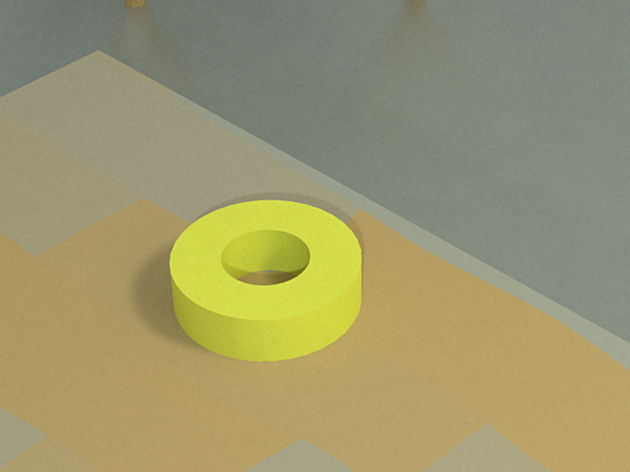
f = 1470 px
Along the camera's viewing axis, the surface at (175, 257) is 52.4 centimeters out.
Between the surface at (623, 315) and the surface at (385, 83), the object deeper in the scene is the surface at (385, 83).
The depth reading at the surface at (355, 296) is 51.9 centimeters.
